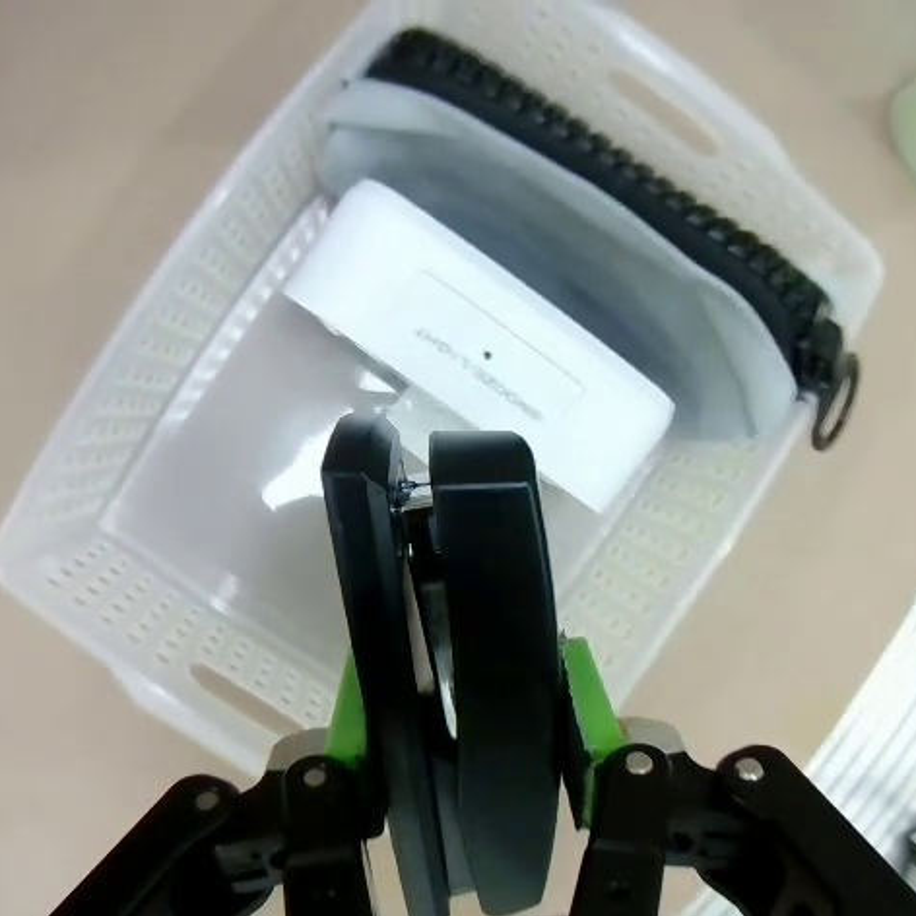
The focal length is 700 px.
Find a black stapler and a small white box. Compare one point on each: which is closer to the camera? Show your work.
Black stapler: pixel (441, 639), depth ≈ 12.7 cm
Small white box: pixel (480, 369), depth ≈ 21.9 cm
Comparison: 12.7 < 21.9
Answer: black stapler
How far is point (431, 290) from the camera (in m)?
0.214
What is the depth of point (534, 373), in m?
0.220
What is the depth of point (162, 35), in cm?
26.6
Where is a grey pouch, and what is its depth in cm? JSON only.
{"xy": [682, 319], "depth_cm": 21.7}
